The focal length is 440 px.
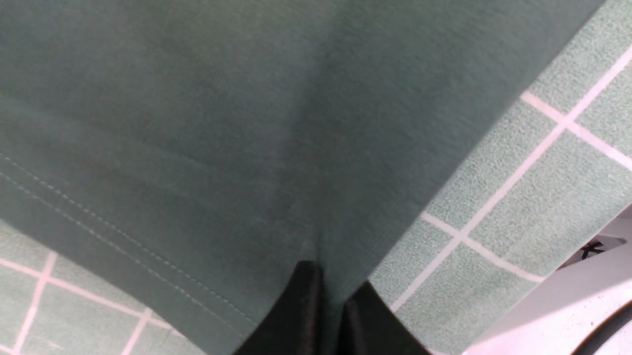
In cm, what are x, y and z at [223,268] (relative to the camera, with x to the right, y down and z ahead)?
(-3.3, 3.0, 15.5)

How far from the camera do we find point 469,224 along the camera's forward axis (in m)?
0.148

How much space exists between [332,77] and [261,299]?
8.4cm

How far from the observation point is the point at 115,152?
0.137 metres

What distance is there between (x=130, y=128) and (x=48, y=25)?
3.3 centimetres

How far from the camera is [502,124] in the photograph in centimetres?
13.1

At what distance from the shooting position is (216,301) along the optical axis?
16.3cm

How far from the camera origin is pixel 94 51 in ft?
0.399

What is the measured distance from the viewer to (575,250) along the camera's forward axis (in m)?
0.153

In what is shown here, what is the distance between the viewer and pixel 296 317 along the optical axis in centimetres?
8.6

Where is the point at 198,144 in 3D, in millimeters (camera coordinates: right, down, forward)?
(-36, -12, 134)

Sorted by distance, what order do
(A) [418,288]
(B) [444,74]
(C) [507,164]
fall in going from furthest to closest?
(A) [418,288], (C) [507,164], (B) [444,74]

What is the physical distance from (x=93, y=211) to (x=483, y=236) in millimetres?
130

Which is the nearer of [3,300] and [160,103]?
[160,103]

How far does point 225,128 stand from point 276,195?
2.6 centimetres

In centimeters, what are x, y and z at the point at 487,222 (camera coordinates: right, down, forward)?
(5.6, 1.3, 14.8)

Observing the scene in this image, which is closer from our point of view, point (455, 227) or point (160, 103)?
point (160, 103)

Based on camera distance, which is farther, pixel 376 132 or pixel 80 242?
pixel 80 242

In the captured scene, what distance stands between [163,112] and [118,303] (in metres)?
0.084

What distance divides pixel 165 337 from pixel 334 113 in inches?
4.59

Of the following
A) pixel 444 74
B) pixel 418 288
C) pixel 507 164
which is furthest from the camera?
pixel 418 288

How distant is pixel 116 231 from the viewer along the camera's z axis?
0.496 ft

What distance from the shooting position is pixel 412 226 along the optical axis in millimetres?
149
